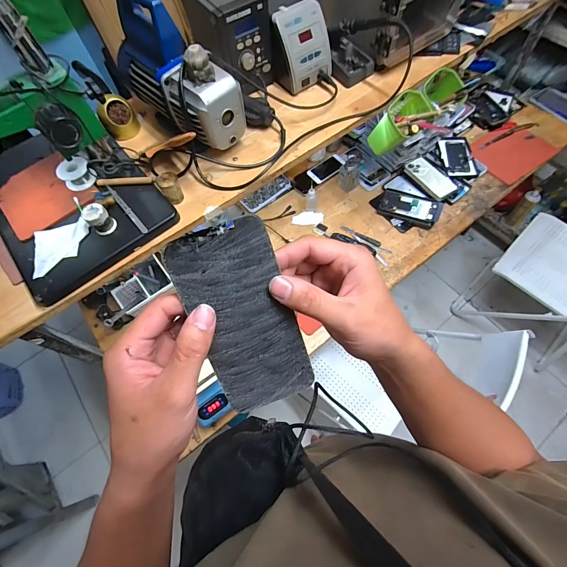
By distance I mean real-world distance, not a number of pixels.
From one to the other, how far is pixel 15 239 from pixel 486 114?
4.379ft

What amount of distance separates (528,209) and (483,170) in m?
0.591

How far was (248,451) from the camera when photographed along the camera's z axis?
1.187 feet

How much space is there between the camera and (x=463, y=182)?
3.259ft

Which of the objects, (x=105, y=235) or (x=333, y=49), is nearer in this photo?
(x=105, y=235)

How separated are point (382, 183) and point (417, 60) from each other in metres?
0.389

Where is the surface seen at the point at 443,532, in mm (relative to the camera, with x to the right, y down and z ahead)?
(124, 192, 243)

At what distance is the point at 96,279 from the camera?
518 mm

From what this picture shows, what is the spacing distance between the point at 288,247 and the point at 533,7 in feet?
3.112

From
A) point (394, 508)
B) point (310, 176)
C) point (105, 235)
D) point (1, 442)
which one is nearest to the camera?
point (394, 508)

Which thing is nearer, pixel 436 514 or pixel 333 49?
pixel 436 514

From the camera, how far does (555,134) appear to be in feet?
3.322

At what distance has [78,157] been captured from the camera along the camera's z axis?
548 millimetres

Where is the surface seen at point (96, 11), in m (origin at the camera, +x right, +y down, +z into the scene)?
(-0.391, -0.567, 0.654)

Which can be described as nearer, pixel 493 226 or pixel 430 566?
pixel 430 566

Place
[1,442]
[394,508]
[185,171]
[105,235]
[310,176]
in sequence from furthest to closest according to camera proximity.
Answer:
1. [1,442]
2. [310,176]
3. [185,171]
4. [105,235]
5. [394,508]

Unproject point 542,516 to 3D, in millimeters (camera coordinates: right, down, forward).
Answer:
(189, 170, 228)

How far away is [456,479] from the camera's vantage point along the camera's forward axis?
0.908ft

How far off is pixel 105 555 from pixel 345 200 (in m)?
0.981

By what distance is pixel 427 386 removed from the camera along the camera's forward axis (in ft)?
0.915

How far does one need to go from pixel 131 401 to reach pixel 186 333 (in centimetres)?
5.6

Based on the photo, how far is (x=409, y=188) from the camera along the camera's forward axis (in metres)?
1.014

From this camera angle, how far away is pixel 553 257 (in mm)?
1163
